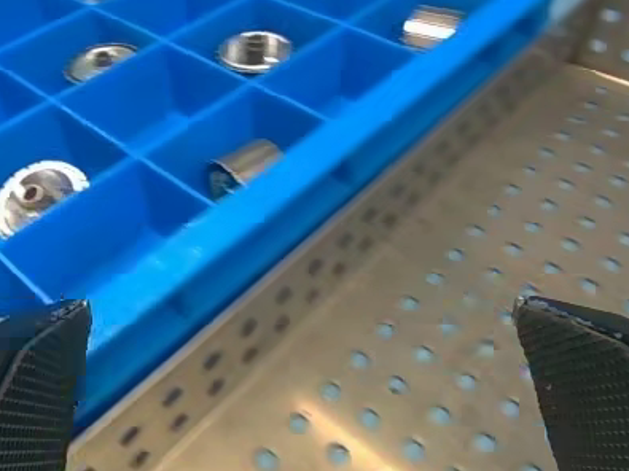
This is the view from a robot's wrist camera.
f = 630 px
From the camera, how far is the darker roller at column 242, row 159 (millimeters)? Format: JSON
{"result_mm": 237}
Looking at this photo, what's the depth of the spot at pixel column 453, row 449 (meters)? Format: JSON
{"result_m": 0.200}
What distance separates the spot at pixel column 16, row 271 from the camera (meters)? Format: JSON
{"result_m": 0.184}
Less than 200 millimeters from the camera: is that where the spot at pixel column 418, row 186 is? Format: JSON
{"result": false}
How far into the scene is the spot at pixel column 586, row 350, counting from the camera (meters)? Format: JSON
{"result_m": 0.087}
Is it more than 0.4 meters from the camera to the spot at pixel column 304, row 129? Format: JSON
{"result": false}
